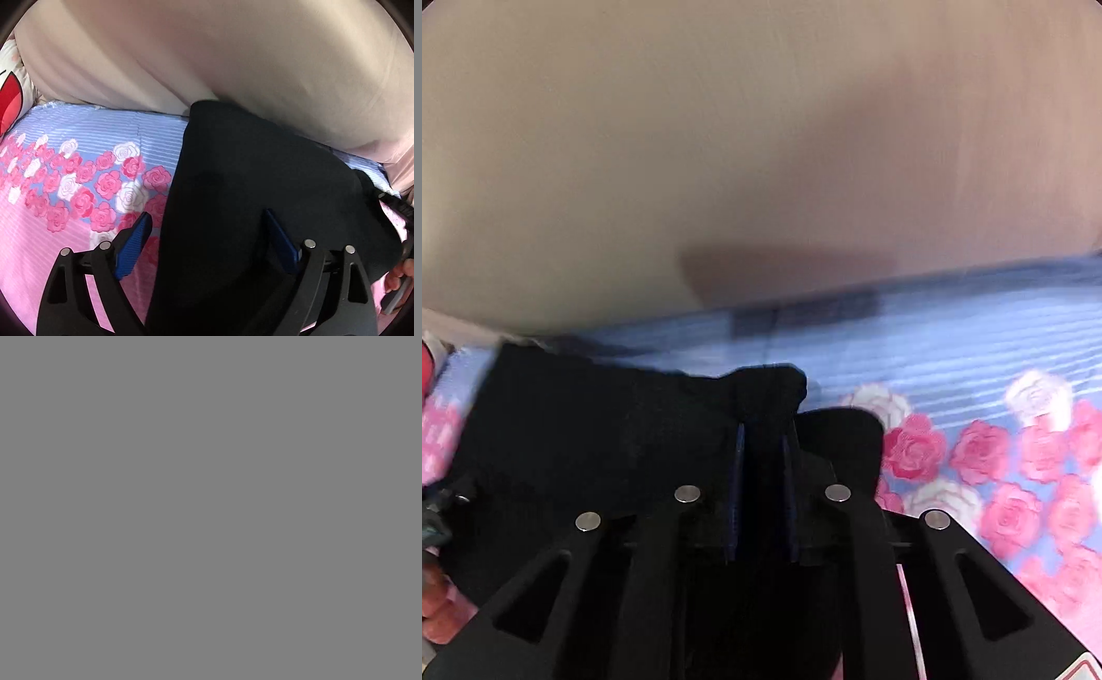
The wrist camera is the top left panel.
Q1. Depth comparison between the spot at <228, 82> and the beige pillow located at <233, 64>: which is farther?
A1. the spot at <228, 82>

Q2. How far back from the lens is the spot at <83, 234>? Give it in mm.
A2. 115 millimeters

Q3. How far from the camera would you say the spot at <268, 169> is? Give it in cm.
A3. 15.2 centimeters

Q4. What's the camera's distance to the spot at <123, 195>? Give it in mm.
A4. 152 millimeters

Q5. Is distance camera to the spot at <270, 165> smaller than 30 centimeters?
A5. yes

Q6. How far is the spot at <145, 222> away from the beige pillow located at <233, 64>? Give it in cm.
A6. 15.9 centimeters

